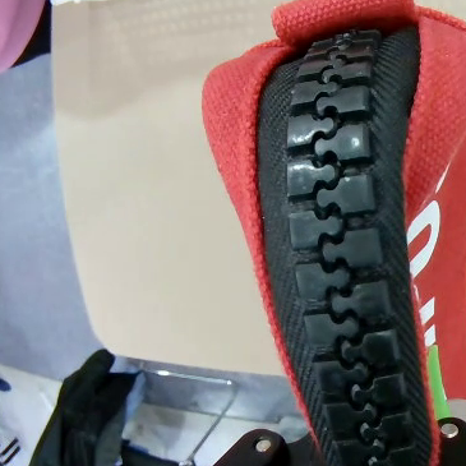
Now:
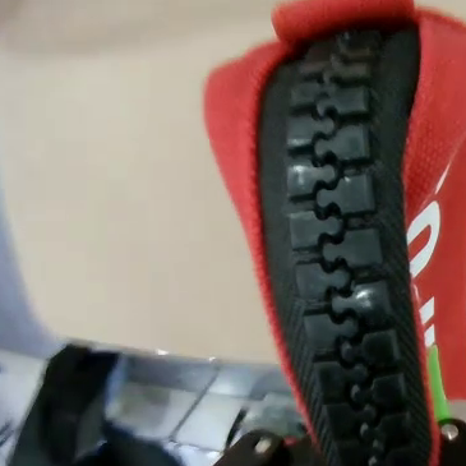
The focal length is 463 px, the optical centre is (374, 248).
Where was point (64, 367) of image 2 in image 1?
[83, 385]
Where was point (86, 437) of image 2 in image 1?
[104, 456]
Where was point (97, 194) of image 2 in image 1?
[176, 218]
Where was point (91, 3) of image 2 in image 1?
[178, 37]
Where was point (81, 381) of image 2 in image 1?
[98, 401]
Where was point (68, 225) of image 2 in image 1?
[141, 246]
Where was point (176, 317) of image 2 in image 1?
[247, 334]
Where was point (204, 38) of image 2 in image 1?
hidden
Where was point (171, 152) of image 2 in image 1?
hidden
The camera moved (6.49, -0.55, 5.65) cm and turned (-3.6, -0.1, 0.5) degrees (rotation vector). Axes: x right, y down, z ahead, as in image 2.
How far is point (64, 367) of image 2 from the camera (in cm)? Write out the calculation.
Same point in image 1: (83, 385)
Lens distortion: too large to triangulate
Depth ~ 141.2 cm
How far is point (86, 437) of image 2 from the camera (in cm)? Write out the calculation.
Same point in image 1: (104, 456)
Lens distortion: too large to triangulate
Depth ~ 129.1 cm
